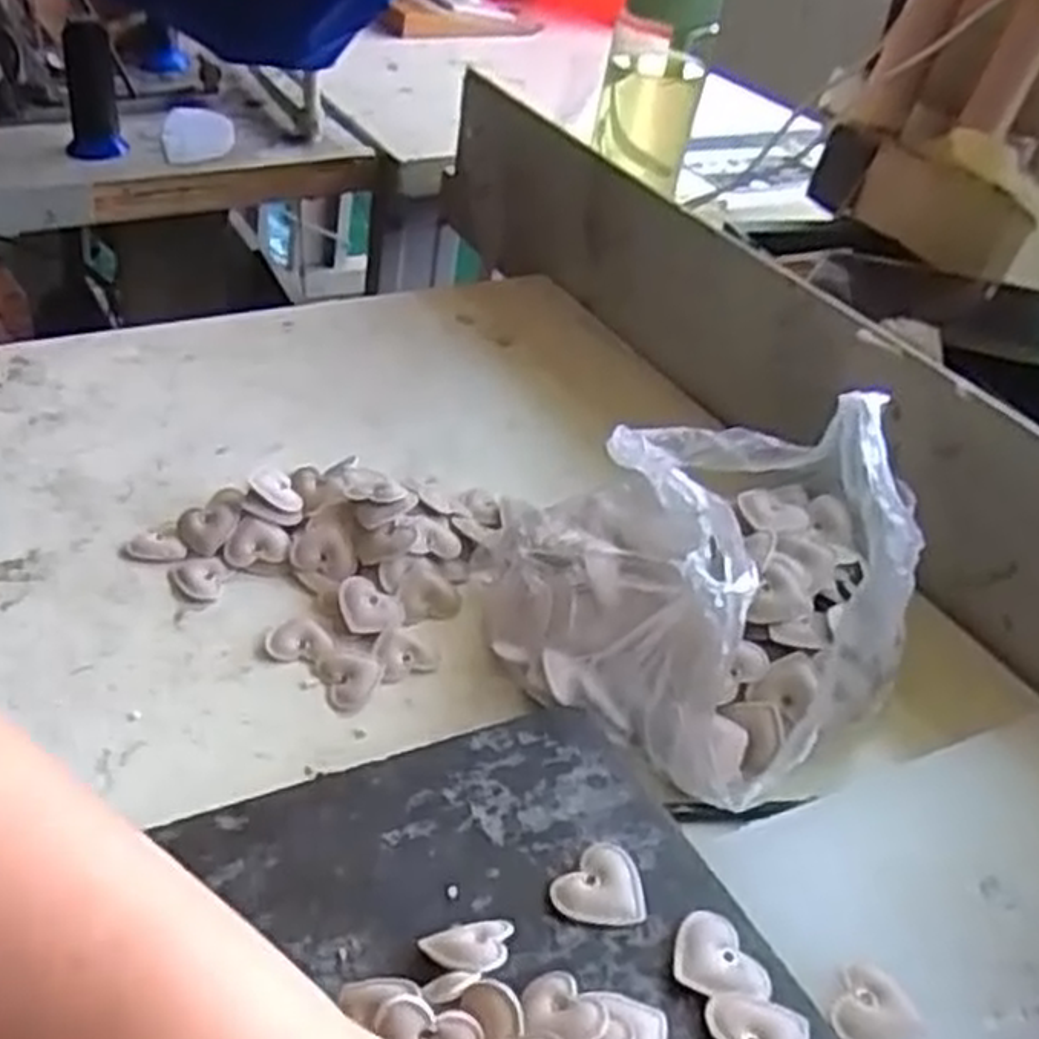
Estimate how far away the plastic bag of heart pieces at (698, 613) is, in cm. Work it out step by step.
Edge pixels: (480, 590), (914, 590)
Actual size ≈ 18.6 cm
Apparent size = 914 - 480 = 434 px
Focal length ≈ 1080 px
Distance from the camera = focal length × actual size / apparent size = 1080 × 18.6 / 434 = 46.3 cm
